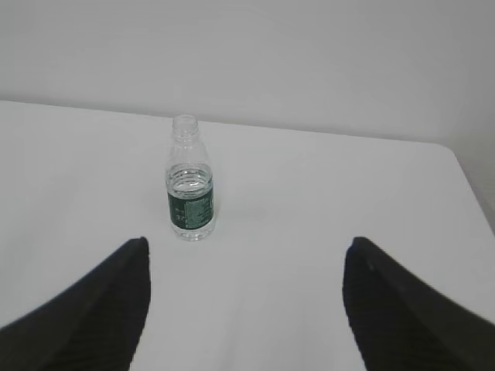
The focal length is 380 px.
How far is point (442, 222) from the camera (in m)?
0.56
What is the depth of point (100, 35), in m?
0.70
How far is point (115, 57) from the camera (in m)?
0.73
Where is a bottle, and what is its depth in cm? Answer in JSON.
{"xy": [190, 178], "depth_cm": 46.2}
